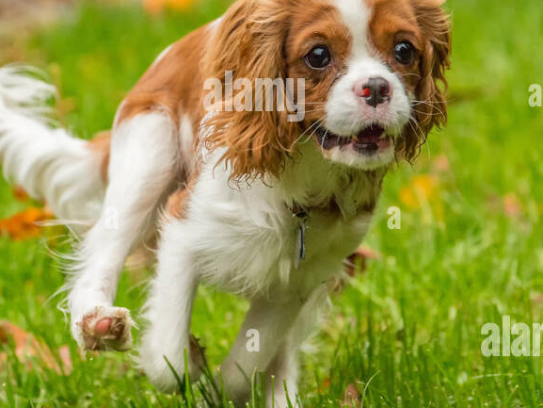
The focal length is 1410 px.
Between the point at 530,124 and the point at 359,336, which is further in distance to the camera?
the point at 530,124

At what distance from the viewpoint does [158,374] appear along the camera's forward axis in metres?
2.43

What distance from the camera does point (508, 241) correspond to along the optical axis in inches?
130

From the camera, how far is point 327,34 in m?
2.12

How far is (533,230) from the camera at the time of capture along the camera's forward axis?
339 centimetres

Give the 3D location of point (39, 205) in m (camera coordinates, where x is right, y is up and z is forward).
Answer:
(-0.55, 0.00, 3.37)

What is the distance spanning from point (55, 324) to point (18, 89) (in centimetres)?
51

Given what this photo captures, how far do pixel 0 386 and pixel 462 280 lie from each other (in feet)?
3.36

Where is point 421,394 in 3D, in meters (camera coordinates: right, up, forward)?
(0.27, -0.35, 2.59)

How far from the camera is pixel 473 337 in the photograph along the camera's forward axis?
2901 mm

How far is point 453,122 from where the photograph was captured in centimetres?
410

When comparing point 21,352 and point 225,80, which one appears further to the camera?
point 21,352

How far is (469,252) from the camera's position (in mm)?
3264

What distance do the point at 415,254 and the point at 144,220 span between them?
99 centimetres

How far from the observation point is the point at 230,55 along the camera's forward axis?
224 centimetres

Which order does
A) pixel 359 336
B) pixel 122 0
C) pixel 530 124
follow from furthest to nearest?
pixel 122 0 → pixel 530 124 → pixel 359 336

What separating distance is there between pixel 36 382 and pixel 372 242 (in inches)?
38.7

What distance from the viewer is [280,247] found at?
2.32 metres

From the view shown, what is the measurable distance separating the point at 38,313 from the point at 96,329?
0.80m

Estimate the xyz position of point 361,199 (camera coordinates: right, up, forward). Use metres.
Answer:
(0.15, 0.01, 2.32)

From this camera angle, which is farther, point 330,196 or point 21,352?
point 21,352

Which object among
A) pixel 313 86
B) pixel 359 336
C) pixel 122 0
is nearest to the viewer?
pixel 313 86

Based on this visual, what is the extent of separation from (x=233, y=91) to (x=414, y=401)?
0.70 m
